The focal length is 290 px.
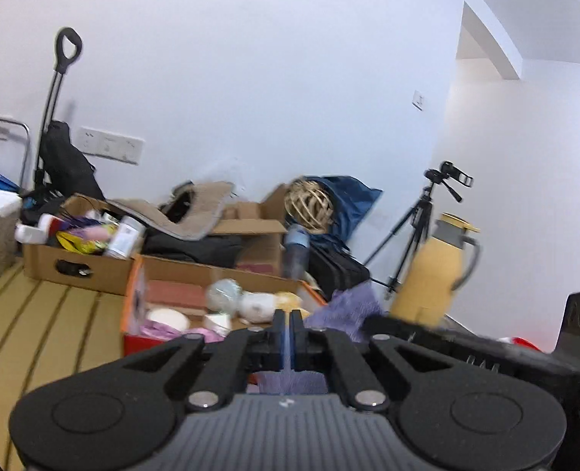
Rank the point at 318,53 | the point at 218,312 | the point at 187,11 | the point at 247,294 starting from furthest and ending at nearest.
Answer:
the point at 318,53, the point at 187,11, the point at 247,294, the point at 218,312

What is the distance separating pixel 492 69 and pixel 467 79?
327mm

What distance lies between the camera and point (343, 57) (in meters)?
1.057

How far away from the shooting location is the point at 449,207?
7.408 feet

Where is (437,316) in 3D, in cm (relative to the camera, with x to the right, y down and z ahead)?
(31.6, 17.2, 53.4)

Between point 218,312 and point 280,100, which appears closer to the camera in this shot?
point 218,312

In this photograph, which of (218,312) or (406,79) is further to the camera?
(406,79)

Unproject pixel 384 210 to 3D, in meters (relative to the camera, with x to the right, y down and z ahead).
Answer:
(0.484, -0.129, 1.406)

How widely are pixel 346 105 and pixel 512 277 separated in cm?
175.9

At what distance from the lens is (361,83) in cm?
113.0

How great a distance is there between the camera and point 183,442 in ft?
0.137

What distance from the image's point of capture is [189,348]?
8.6 centimetres

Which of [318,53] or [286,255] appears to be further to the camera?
[318,53]

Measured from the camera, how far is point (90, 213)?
584mm

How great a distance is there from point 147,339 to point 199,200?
523mm

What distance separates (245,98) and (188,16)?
1.357 feet

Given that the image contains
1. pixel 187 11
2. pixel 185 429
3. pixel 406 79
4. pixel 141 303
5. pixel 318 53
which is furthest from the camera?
pixel 406 79

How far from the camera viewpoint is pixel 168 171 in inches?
37.30

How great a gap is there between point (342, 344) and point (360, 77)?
1.310 metres

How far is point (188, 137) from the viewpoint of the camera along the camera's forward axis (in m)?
0.938

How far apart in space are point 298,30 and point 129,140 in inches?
30.86

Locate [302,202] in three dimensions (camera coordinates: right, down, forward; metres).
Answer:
(0.045, -0.120, 1.039)

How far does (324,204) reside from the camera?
1.042 metres
